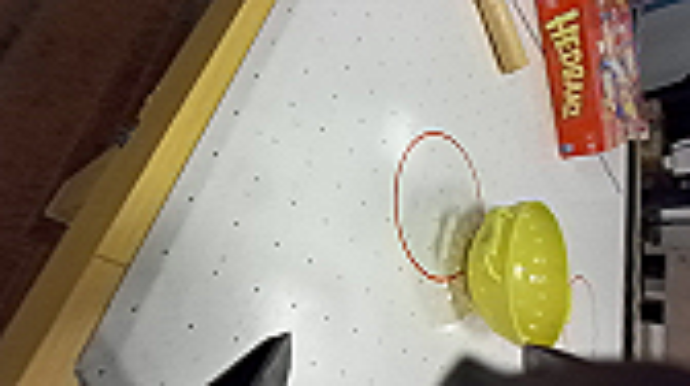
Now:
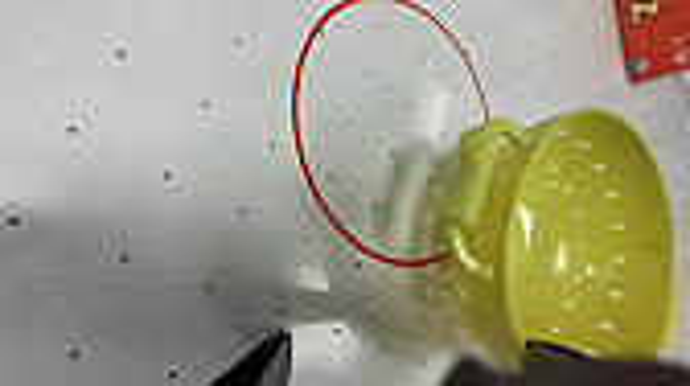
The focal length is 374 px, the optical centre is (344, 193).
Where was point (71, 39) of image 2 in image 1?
[324, 180]
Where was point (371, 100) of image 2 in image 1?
[426, 191]
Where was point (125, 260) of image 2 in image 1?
[339, 277]
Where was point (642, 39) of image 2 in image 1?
[570, 130]
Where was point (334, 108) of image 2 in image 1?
[411, 198]
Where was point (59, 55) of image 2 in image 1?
[321, 188]
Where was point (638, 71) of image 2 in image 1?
[568, 150]
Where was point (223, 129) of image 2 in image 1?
[371, 214]
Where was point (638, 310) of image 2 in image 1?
[560, 305]
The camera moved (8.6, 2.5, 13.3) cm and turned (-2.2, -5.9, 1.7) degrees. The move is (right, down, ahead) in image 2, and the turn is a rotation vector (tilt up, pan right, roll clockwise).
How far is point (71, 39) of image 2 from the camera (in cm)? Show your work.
Same point in image 1: (324, 180)
Lens distortion: small
Corrected for the turn = (324, 180) rotated by (2.2, 5.9, -1.7) degrees = (362, 166)
Shift in x = 362 - 71 = 291 px
Pixels from centre = 362 - 344 = 18 px
Depth = (focal length × move right - pixels from centre × move ahead) / shift = (374 × 8.6 - 18 × 13.3) / 291 = (3216.4 - 239.4) / 291 = 2977 / 291 = 10.2 cm
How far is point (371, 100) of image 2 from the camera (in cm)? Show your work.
Same point in image 1: (426, 191)
Lens distortion: small
Corrected for the turn = (426, 191) rotated by (2.2, 5.9, -1.7) degrees = (467, 173)
Shift in x = 467 - 371 = 96 px
Pixels from centre = 467 - 344 = 123 px
Depth = (focal length × move right - pixels from centre × move ahead) / shift = (374 × 8.6 - 123 × 13.3) / 96 = (3216.4 - 1635.9) / 96 = 1580.5 / 96 = 16.5 cm
